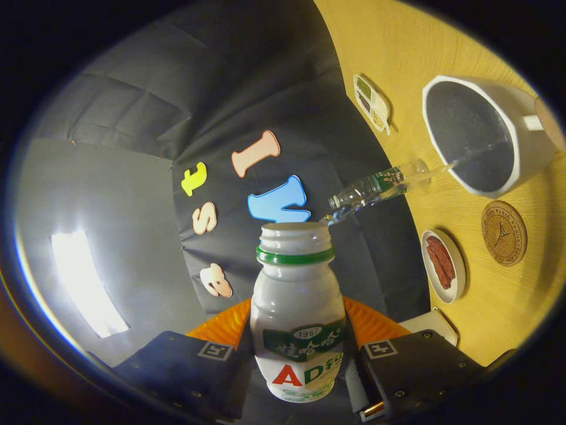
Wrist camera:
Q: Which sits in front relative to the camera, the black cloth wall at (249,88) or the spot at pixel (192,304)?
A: The black cloth wall at (249,88).
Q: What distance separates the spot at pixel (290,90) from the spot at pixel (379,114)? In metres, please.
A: 0.68 m.
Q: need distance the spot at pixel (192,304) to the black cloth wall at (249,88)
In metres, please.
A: 1.56 m.
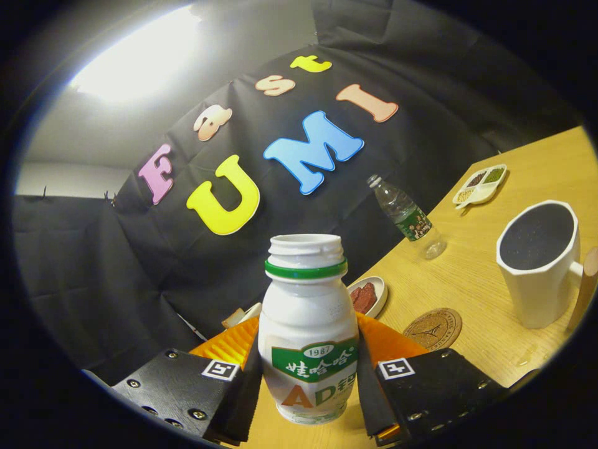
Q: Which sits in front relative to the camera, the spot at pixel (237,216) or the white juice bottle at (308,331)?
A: The white juice bottle at (308,331).
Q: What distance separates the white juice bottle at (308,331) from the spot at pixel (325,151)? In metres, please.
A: 0.76 m.
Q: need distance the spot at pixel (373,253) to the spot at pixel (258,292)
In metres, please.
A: 0.45 m.
